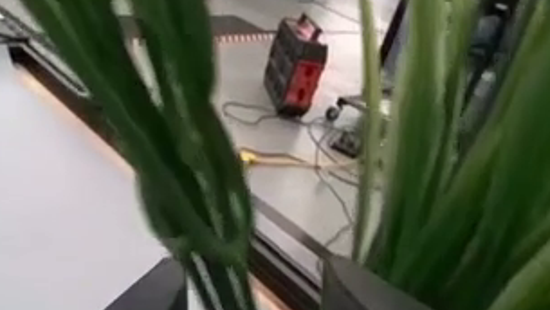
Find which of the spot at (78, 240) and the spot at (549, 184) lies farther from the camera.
spot at (78, 240)
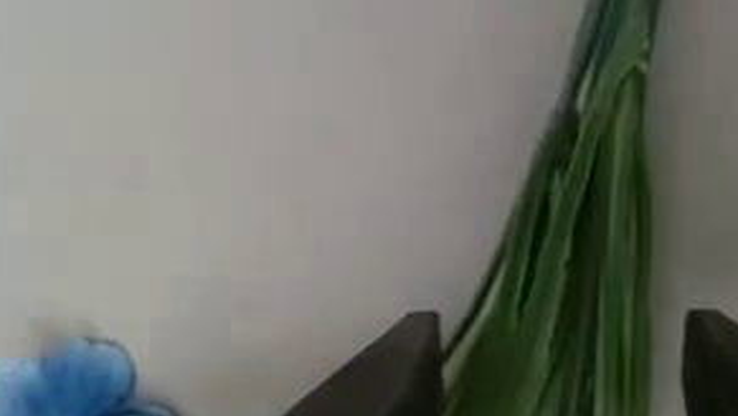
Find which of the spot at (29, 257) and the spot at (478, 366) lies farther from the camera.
spot at (29, 257)
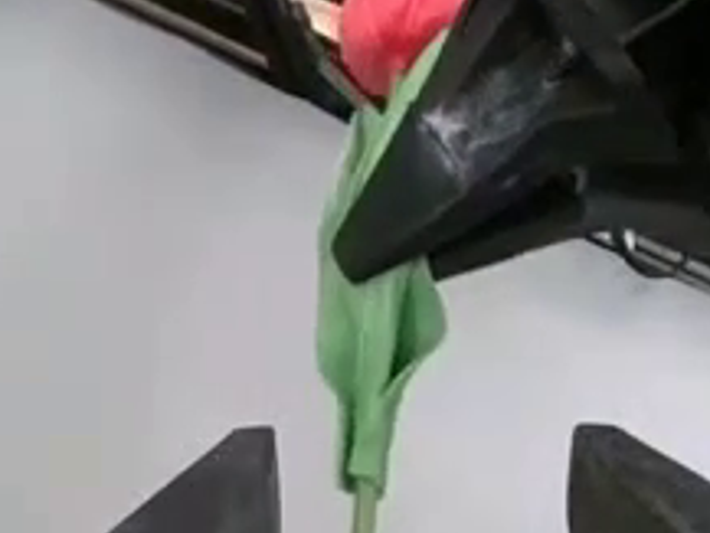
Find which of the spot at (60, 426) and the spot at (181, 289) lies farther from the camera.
spot at (181, 289)
